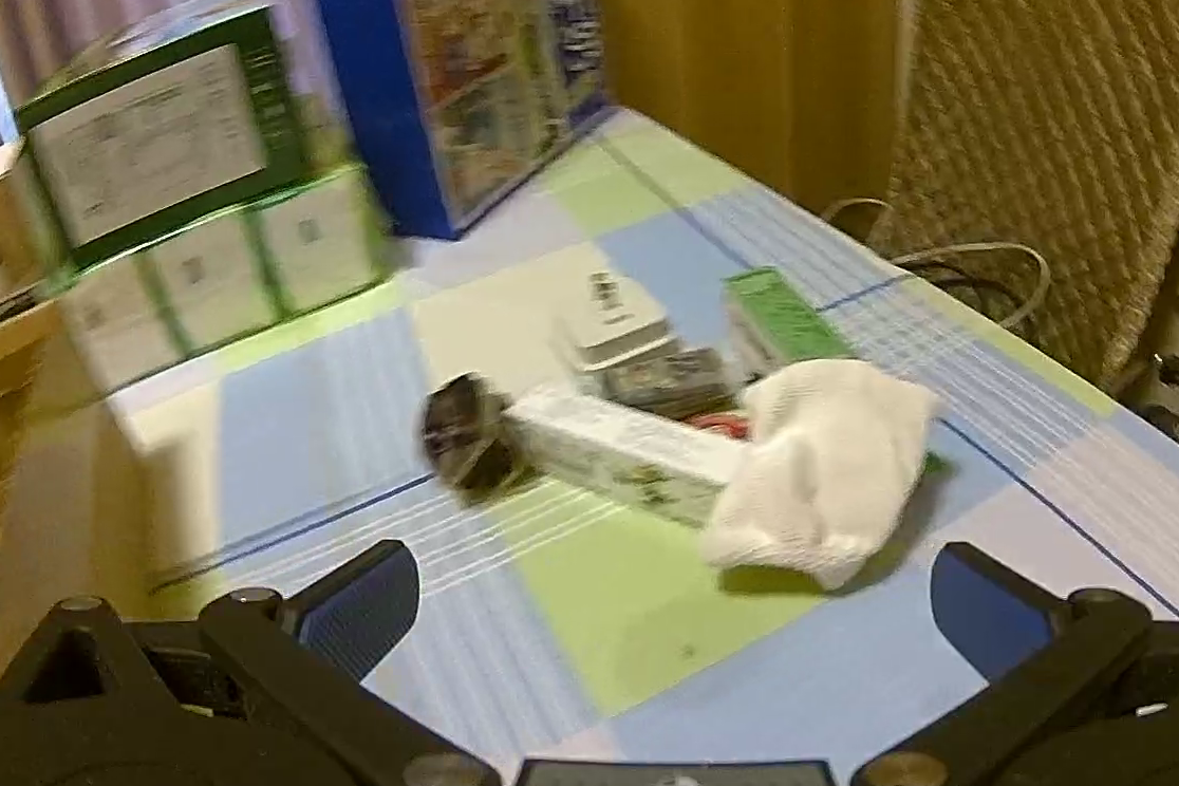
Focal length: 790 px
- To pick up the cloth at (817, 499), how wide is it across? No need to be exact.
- ~7 centimetres
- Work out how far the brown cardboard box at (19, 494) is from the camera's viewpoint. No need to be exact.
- ~22 centimetres
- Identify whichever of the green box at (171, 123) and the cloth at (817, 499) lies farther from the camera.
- The green box
